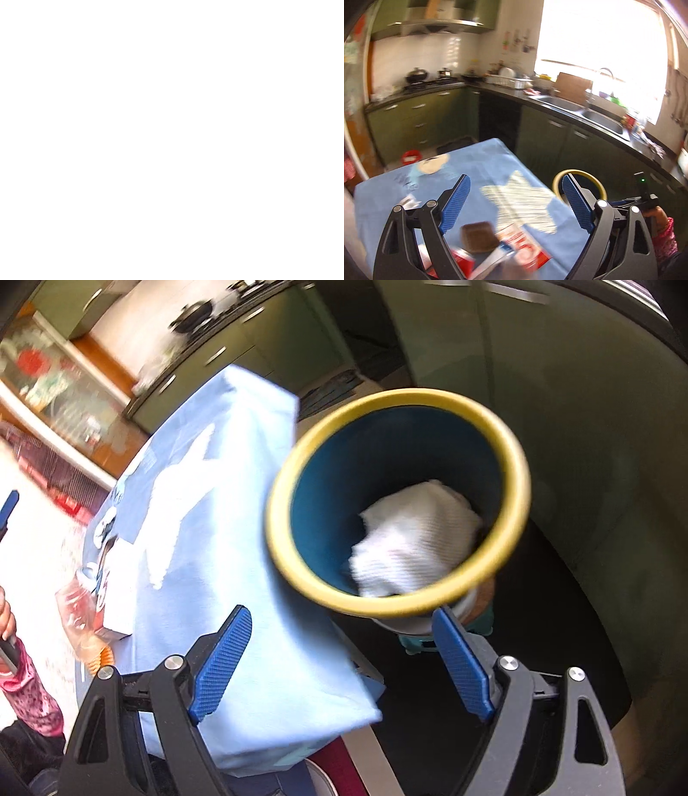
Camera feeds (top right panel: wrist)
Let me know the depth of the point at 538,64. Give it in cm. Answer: That's 135.1 cm.
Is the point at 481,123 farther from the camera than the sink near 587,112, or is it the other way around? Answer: The point at 481,123 is further.
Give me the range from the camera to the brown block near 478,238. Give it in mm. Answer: Somewhere near 216 mm.
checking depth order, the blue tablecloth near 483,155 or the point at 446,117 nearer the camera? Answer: Looks like the blue tablecloth near 483,155.
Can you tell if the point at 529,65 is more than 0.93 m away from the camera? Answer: Yes
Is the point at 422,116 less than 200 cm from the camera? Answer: Yes
